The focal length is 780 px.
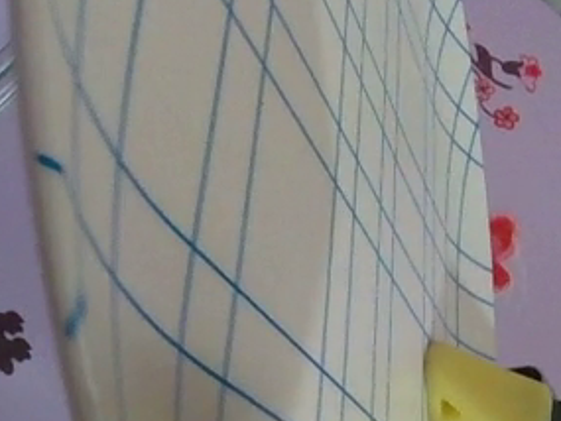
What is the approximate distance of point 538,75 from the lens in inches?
26.71

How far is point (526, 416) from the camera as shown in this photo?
0.206 m

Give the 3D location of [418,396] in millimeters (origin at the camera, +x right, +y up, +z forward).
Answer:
(35, -48, 204)

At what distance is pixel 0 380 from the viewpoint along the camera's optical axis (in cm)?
64.6

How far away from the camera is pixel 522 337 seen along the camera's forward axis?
63.0 centimetres

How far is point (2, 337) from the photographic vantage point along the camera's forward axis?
2.147 ft

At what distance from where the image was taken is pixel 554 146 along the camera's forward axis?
664mm

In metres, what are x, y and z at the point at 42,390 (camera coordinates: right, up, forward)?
(-0.205, -0.155, 0.642)

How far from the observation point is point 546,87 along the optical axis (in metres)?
0.676

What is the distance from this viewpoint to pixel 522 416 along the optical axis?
205 mm

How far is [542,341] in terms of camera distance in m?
0.628

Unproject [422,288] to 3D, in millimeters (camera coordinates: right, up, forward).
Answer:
(38, -21, 217)
